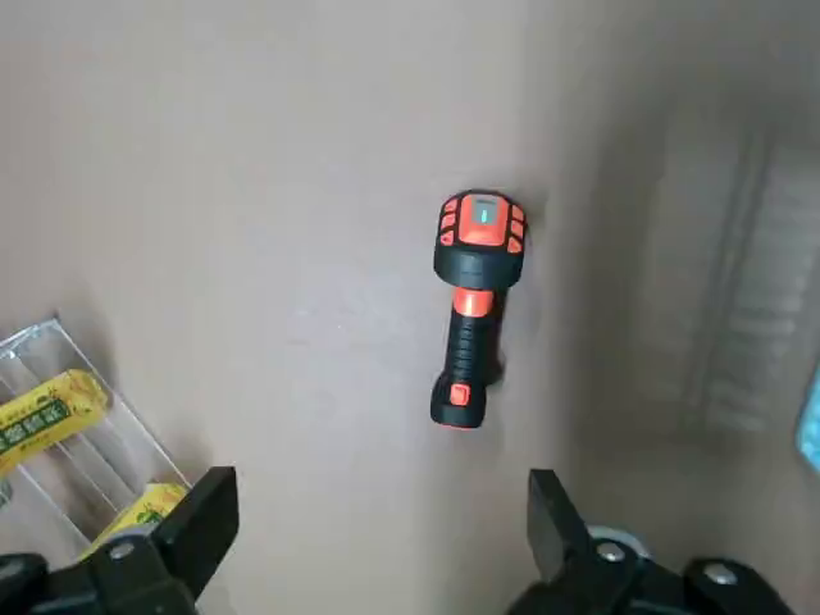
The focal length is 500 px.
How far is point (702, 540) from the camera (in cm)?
49.8
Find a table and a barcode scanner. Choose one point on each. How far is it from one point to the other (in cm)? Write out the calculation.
Table: pixel (232, 168), depth ≈ 46.7 cm
Barcode scanner: pixel (474, 301), depth ≈ 39.7 cm
Offset in the image plane ≈ 25.4 cm
Depth offset = 46.7 − 39.7 = 7.0 cm
Straight-line distance = √(offset in the image plane² + depth offset²) = √(25.4² + 7.0²) = 26.3 cm
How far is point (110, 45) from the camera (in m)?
0.453
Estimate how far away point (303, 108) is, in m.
0.444
